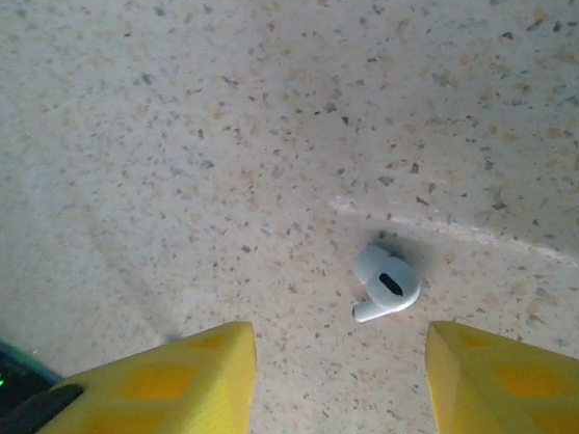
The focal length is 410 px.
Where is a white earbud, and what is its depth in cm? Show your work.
Pixel: (389, 279)
Opposite edges: (360, 283), (418, 284)
Size in the image = √((418 − 360)² + (284 − 283)²) = 58 px
True size ≈ 1.9 cm
Distance = focal length × true size ÷ size in the image = 410 × 1.9 ÷ 58 = 13.4 cm
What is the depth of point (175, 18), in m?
0.13
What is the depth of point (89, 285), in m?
0.24
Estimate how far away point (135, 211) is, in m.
0.19
